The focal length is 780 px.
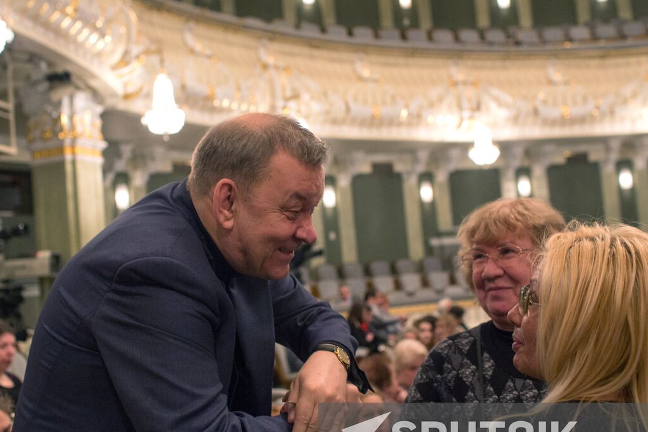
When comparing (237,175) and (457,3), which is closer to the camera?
(237,175)

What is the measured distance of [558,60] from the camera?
16.5m

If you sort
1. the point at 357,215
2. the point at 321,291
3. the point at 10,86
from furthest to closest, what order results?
the point at 357,215 > the point at 321,291 > the point at 10,86

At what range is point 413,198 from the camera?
57.6 ft

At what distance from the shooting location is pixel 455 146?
55.5 feet

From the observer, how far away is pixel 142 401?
127 cm

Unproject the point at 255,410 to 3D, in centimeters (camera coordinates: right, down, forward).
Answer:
(-14, 40, 157)

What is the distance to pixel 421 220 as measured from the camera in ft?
58.0

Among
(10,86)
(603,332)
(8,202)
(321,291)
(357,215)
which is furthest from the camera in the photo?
(357,215)

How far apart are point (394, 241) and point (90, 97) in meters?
9.99

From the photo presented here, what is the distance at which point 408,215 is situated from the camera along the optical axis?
17.6m

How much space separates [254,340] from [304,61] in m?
12.8

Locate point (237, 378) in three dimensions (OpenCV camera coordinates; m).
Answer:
(-0.17, 0.32, 1.54)

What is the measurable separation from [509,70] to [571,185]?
3606 mm

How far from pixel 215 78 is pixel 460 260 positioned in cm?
990

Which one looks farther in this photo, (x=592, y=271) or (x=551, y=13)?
(x=551, y=13)

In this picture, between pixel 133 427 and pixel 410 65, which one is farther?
pixel 410 65

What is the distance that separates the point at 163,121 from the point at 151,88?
3200 mm

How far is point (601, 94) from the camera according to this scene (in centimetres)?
1647

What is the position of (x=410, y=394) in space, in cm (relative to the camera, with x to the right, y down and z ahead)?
(23, 48, 211)

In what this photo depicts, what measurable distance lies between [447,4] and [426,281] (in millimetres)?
7192

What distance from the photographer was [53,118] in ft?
27.2

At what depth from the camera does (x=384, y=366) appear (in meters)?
4.25
